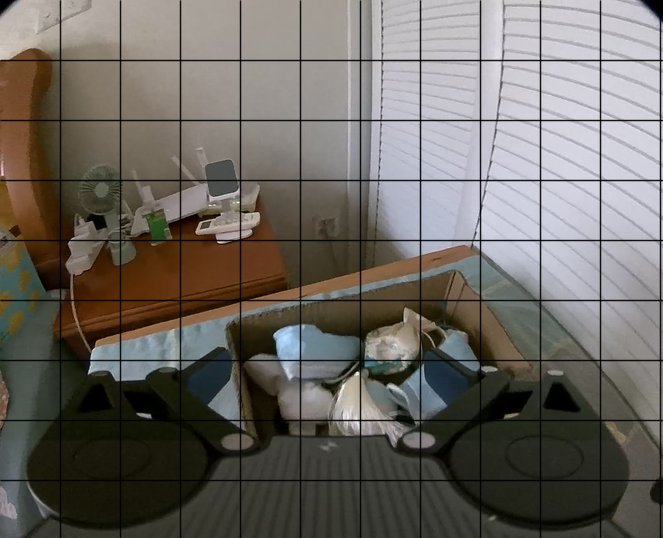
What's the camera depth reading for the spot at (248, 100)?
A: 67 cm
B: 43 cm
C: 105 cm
A
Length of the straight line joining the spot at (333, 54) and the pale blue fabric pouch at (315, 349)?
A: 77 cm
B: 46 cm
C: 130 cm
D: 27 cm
A
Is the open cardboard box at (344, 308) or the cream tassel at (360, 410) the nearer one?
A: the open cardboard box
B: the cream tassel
B
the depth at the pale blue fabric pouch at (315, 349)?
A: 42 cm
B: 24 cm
B
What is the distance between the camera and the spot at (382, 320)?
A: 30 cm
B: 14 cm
A
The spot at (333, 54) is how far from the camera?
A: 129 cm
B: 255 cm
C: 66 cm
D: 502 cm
C
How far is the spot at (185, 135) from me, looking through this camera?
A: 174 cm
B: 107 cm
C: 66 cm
C
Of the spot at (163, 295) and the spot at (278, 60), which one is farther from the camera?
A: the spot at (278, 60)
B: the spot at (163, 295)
A
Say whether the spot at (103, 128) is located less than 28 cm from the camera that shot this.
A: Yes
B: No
B
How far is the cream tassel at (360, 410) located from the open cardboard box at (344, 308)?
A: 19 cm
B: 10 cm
B
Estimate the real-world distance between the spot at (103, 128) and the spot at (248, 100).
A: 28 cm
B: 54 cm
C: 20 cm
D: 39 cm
D
